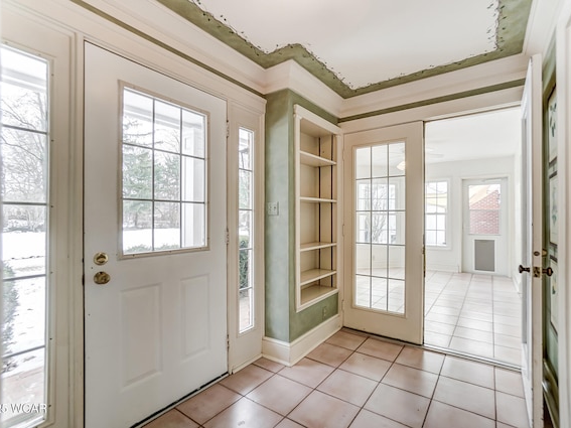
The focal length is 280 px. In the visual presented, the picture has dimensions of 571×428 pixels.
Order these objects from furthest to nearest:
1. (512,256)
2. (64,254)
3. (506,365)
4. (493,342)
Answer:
(512,256), (493,342), (506,365), (64,254)

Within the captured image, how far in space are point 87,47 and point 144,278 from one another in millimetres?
1270

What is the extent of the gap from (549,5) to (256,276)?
2649 mm

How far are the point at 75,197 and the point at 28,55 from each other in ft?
2.14

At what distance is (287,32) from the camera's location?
1950 millimetres

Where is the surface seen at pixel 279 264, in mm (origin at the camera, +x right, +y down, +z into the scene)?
(-49, 440, 2465)

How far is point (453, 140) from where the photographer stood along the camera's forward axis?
457 centimetres

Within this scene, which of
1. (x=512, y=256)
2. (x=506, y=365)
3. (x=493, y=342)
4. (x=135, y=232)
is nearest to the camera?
(x=135, y=232)

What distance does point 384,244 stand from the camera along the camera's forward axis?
292 cm

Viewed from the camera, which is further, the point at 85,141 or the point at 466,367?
the point at 466,367

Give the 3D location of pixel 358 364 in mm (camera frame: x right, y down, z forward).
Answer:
(619, 1277, 2389)

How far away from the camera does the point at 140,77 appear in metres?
1.70

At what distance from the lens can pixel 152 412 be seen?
1751 millimetres

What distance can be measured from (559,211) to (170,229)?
7.25 feet

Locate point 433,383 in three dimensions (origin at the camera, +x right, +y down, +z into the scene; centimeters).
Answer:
(112, 128, 211)

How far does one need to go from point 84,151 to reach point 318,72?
1.92m

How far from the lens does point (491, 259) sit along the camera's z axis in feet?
19.0

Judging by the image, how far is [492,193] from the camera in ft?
19.1

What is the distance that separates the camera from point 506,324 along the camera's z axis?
3.20 metres

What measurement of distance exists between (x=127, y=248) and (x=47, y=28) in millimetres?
1116

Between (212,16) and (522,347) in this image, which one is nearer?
(212,16)

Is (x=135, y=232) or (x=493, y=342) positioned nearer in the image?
(x=135, y=232)

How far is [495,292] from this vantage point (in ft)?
14.8
